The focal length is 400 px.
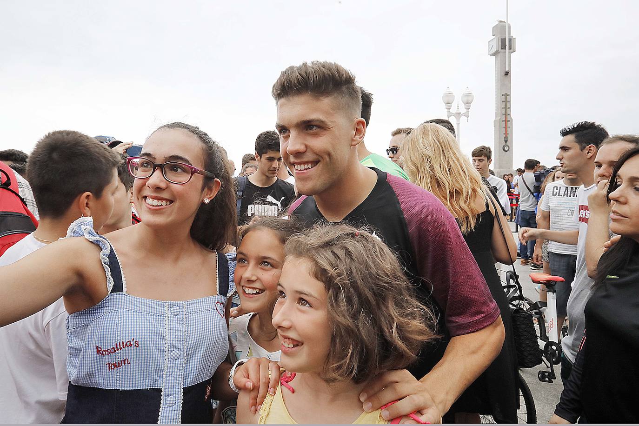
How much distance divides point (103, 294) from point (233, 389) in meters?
0.62

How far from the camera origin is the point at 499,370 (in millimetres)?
2361

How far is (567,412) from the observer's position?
1.88m

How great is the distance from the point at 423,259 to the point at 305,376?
0.65 meters

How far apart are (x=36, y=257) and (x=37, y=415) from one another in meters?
0.86

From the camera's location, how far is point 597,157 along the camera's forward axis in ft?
10.3

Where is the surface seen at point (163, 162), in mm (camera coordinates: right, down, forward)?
(-638, -206, 1632)

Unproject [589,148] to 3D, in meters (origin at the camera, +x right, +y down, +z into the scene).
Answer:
(2.81, -0.68, 4.17)

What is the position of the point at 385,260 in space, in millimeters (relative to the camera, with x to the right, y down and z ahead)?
(236, 171, 1434)

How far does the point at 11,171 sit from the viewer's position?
2832 mm

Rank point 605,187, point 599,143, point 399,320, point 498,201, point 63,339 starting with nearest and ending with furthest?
point 399,320 < point 63,339 < point 605,187 < point 498,201 < point 599,143

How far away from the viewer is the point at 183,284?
1660mm

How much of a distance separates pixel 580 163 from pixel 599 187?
1872mm

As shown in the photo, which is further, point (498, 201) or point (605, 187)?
point (498, 201)

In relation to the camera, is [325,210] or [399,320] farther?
[325,210]

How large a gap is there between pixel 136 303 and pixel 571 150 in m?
4.46

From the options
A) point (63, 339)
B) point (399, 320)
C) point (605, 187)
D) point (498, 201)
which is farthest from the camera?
point (498, 201)

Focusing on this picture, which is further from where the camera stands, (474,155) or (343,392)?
(474,155)

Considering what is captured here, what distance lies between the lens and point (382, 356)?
54.5 inches

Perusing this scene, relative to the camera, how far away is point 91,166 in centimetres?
211

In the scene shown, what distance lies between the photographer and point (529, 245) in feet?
31.6

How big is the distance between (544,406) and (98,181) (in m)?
3.94

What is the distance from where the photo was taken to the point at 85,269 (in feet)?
4.53
